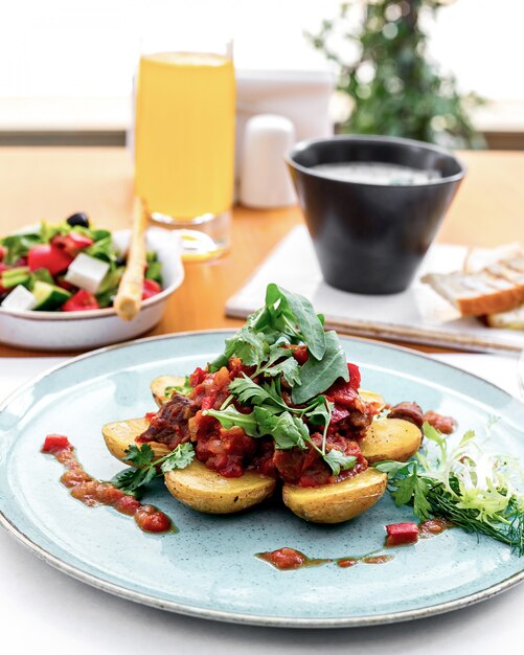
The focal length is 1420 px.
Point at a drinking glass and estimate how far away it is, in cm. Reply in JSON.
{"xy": [187, 142], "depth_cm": 98.2}
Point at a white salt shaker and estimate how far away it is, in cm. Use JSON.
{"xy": [267, 162], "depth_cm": 111.4}
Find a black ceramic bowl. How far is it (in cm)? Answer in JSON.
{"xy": [371, 211], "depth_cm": 89.6}
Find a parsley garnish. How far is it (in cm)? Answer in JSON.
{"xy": [151, 465], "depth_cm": 65.2}
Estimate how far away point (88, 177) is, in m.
1.186
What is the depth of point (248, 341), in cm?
66.1
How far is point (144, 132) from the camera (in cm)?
99.0
